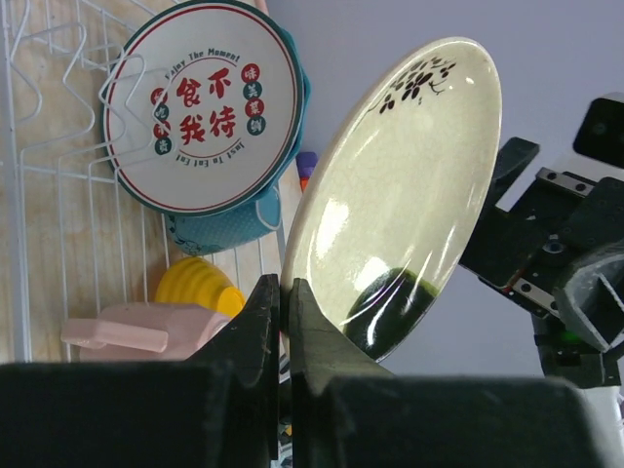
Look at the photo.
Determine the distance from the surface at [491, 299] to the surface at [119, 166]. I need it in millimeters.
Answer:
~682 millimeters
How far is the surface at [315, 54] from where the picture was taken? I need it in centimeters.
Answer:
~82.7 centimeters
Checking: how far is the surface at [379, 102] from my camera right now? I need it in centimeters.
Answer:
~14.8 centimeters
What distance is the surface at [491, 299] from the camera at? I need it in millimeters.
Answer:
~796 millimeters
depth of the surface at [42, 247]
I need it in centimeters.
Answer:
~33.1 centimeters
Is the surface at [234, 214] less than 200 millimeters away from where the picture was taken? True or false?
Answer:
False
